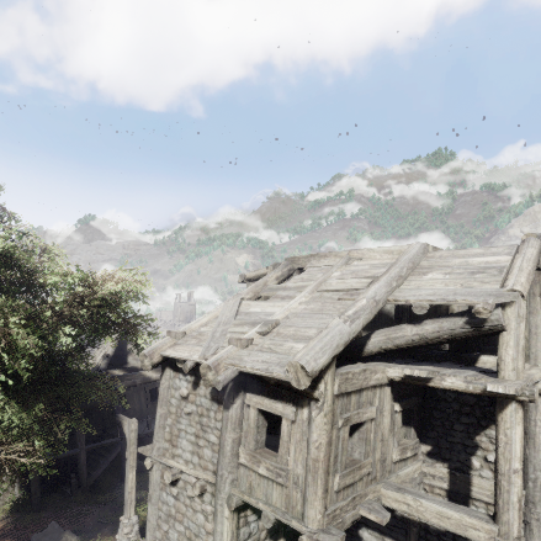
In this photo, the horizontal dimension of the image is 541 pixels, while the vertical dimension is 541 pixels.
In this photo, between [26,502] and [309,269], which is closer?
[309,269]

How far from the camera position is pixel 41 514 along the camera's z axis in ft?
52.1

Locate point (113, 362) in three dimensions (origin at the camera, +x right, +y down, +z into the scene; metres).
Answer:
(-12.50, 7.46, 29.76)

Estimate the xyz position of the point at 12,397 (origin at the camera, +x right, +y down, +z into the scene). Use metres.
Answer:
(-8.40, 4.16, 11.75)

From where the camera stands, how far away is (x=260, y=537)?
29.1 ft

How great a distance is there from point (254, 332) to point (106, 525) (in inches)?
510

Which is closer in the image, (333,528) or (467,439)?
(333,528)

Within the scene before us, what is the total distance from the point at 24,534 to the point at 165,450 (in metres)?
10.8

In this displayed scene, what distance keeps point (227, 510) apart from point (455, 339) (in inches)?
238

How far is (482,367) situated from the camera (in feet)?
31.2

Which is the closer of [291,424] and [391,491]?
[291,424]

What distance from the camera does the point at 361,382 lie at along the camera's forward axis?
814 centimetres

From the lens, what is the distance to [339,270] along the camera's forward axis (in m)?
11.7

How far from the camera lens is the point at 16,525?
1522cm

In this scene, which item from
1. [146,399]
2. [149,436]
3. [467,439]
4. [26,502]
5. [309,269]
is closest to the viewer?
[467,439]

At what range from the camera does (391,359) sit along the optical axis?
36.2 feet

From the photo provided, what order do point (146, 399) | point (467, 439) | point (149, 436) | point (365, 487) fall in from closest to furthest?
point (365, 487)
point (467, 439)
point (149, 436)
point (146, 399)

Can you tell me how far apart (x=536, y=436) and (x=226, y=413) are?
22.6 ft

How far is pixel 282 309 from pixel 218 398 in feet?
8.84

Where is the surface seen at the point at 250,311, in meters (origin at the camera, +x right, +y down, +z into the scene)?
(-0.58, 1.18, 10.83)

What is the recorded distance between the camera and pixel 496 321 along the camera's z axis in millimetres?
7758

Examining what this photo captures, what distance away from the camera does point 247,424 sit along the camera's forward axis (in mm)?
8402

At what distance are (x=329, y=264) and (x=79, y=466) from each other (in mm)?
16696
